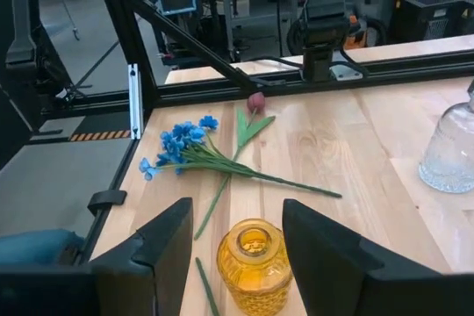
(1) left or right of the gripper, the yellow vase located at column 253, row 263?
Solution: It's right for the yellow vase located at column 253, row 263.
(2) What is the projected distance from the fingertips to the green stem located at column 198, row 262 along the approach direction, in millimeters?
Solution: 180mm from the fingertips.
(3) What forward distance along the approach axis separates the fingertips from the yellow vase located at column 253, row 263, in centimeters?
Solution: That'd be 9.2cm.
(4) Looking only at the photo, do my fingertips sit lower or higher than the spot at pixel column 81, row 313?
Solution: The fingertips are higher in the photo.
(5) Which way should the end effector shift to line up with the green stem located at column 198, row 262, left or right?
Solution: Left, that's it.
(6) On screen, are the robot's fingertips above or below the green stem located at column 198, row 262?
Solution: The robot's fingertips appear above the green stem located at column 198, row 262 in the shot.
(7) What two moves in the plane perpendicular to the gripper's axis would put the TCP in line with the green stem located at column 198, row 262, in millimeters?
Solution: Move the gripper 28mm to the left and 181mm down.
